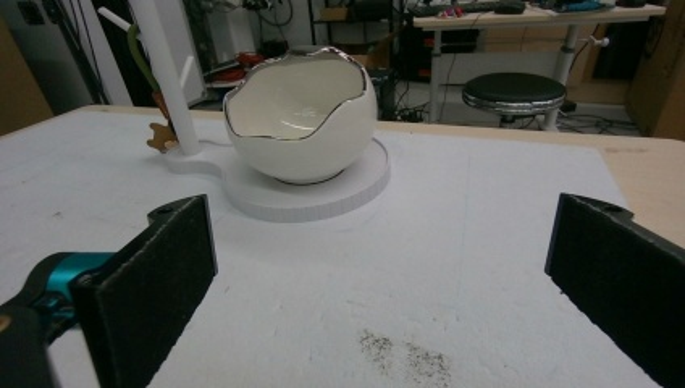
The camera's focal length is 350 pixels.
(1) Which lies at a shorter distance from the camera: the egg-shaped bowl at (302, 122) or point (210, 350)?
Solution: point (210, 350)
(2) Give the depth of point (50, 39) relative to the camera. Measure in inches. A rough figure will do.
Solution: 64 inches
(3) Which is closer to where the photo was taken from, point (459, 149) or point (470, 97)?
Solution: point (459, 149)
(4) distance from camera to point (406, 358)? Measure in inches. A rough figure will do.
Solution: 7 inches
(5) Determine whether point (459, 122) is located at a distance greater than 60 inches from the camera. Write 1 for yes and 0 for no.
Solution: 1
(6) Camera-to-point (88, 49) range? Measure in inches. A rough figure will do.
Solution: 56 inches
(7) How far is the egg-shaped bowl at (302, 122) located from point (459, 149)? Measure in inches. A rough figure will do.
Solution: 7 inches
